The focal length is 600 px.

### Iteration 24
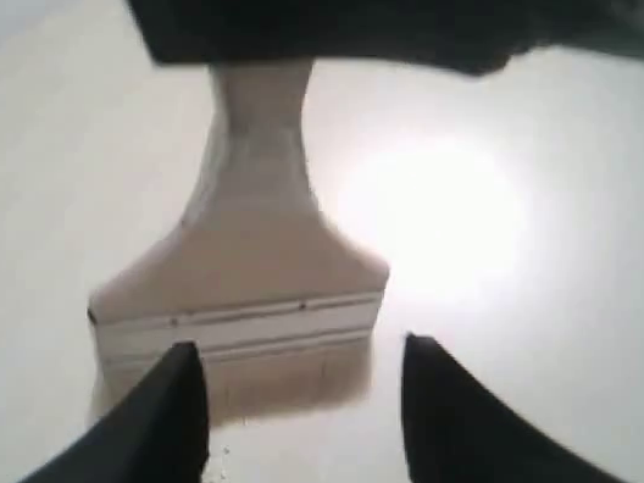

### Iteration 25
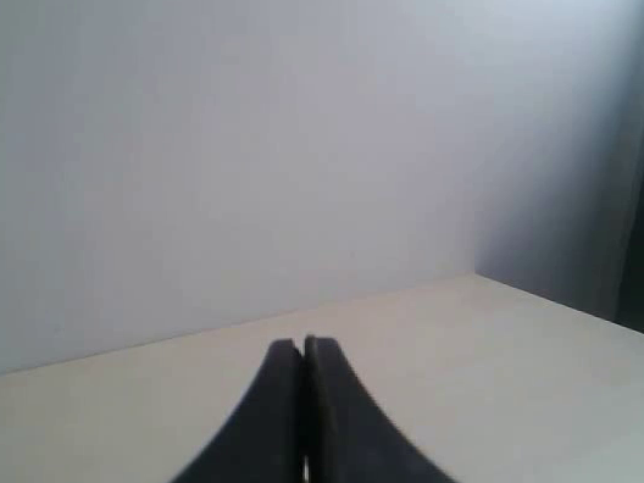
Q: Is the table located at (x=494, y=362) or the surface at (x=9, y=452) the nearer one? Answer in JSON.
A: {"answer": "surface at (x=9, y=452)"}
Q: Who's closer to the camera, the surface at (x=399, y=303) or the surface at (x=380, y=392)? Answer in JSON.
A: {"answer": "surface at (x=380, y=392)"}
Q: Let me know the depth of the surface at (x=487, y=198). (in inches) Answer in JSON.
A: {"answer_in": 42.6}
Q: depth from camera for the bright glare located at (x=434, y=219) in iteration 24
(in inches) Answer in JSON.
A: {"answer_in": 18.1}
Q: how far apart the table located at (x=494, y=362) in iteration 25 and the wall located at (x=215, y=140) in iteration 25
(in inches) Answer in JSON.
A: {"answer_in": 17.2}
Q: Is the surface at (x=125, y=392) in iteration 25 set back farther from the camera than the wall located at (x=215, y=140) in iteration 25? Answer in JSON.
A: {"answer": false}
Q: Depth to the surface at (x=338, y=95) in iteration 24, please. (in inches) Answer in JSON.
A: {"answer_in": 22.2}
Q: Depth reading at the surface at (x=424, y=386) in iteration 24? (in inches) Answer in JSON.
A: {"answer_in": 4.5}
